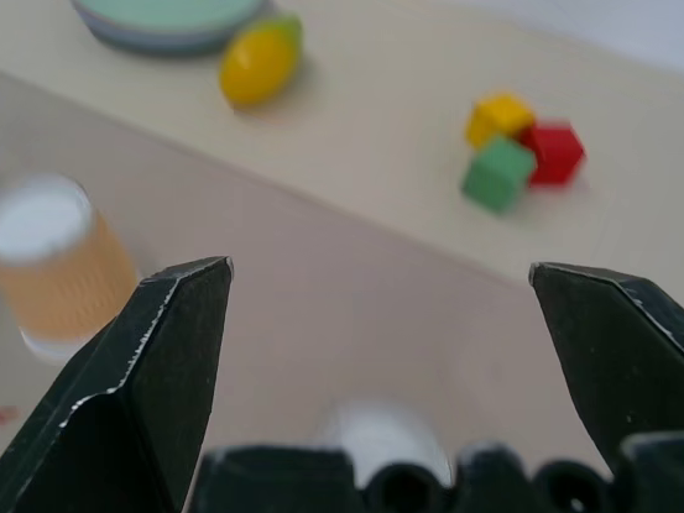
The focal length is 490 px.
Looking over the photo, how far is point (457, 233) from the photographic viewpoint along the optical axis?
0.382 meters

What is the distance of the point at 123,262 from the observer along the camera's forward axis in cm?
28.9

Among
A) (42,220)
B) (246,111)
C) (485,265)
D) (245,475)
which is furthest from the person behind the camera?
(246,111)

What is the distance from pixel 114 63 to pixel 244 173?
0.198 metres

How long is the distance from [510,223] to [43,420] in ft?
1.251

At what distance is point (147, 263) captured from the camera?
0.330 metres

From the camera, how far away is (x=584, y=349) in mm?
83

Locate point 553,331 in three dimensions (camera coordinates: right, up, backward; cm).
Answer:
(4.1, -1.5, -9.5)

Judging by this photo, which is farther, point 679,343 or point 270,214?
point 270,214

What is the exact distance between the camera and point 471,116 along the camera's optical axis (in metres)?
0.425

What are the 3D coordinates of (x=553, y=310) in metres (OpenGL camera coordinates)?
(0.041, -0.010, -0.094)

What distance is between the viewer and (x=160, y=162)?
39.4cm

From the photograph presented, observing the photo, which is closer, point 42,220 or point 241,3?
point 42,220

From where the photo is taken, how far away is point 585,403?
8.2 cm

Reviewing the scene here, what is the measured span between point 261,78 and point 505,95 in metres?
0.213

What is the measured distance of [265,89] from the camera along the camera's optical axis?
1.368 ft

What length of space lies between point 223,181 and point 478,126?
221mm

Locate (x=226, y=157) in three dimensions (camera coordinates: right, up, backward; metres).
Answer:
(-0.095, 0.082, -0.405)

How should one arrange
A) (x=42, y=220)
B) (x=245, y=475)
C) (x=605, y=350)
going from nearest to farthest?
(x=245, y=475) → (x=605, y=350) → (x=42, y=220)

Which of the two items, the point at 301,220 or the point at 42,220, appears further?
the point at 301,220

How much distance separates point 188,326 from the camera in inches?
2.92

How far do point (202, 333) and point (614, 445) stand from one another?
66mm

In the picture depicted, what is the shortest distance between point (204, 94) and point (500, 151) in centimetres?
27.1
